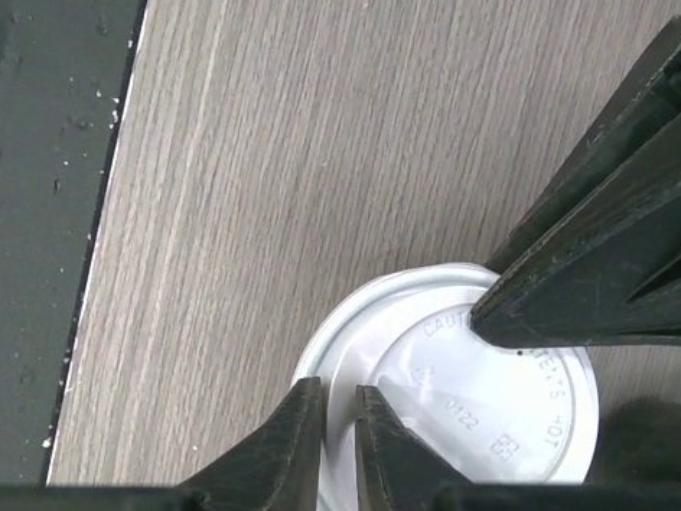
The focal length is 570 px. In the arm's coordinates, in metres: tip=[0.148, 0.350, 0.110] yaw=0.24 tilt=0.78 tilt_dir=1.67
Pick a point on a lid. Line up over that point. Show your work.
Lid: at (488, 404)
Spot straight below the gripper: (334, 399)
Error right in the picture: about 0.042 m
Error up in the picture: about -0.002 m
Picture right, in the arm's axes = (cos(yaw), sin(yaw)) = (cos(0.24), sin(0.24)) = (0.971, 0.238)
Picture up, in the arm's axes = (-sin(yaw), cos(yaw)) = (-0.238, 0.971)
Move = error right * picture right + error up * picture up = 0.042 * (0.971, 0.238) + (-0.002) * (-0.238, 0.971) = (0.041, 0.008) m
Goal = tip + move = (0.148, 0.350) + (0.041, 0.008) = (0.189, 0.358) m
Distance to move = sqrt(0.041^2 + 0.008^2) = 0.042 m
Already lined up (within 0.02 m)? 0.042 >= 0.02, so no
